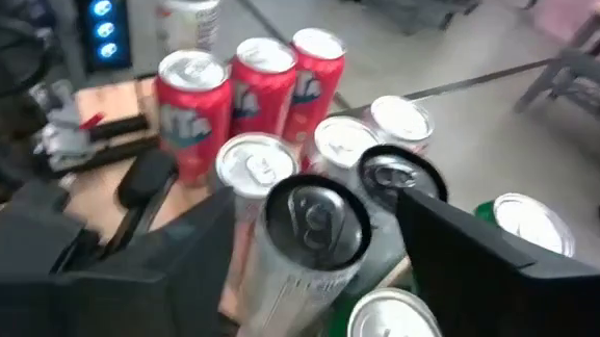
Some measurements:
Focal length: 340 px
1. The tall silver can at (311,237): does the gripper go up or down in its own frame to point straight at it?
down
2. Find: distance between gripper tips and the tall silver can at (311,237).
0.05 m
